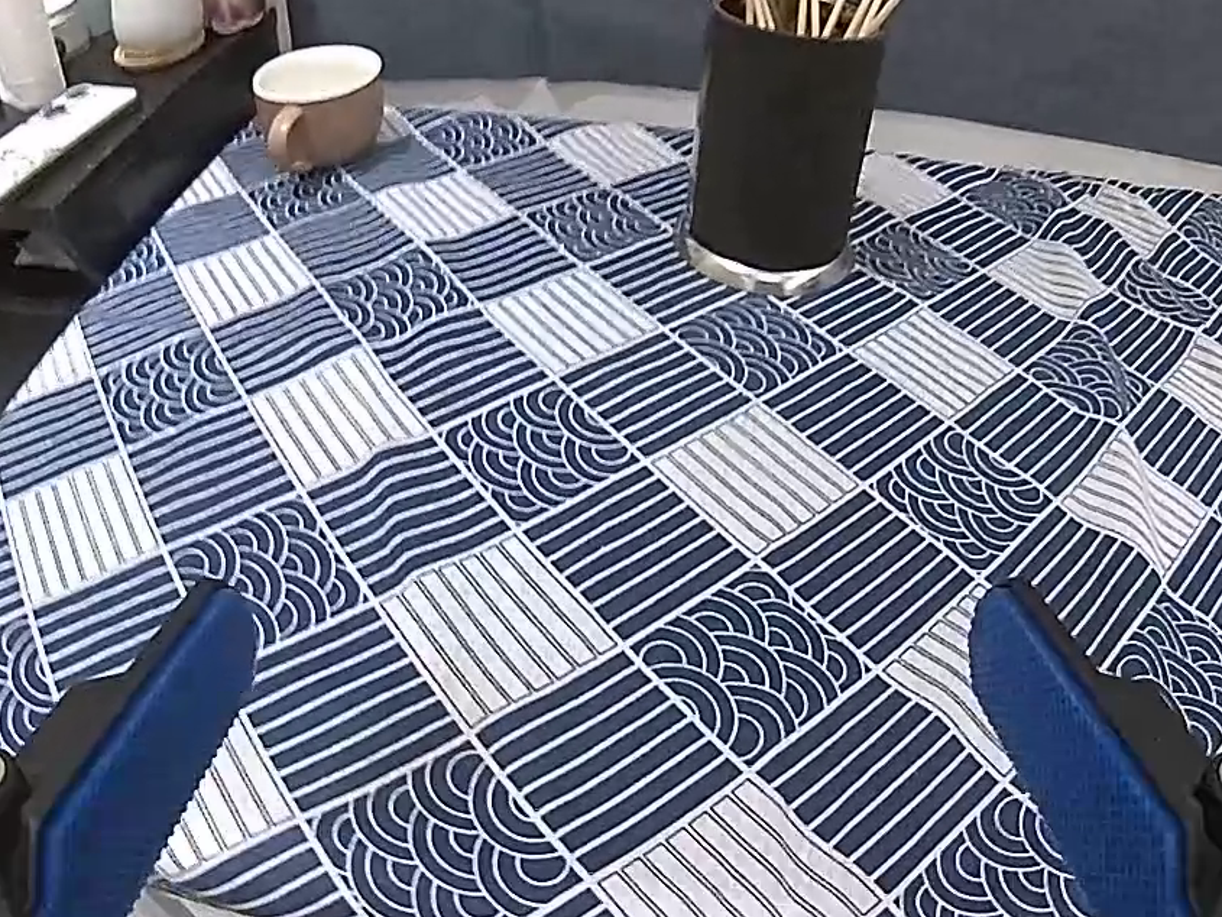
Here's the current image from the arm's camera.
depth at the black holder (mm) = 485
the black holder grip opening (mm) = 98
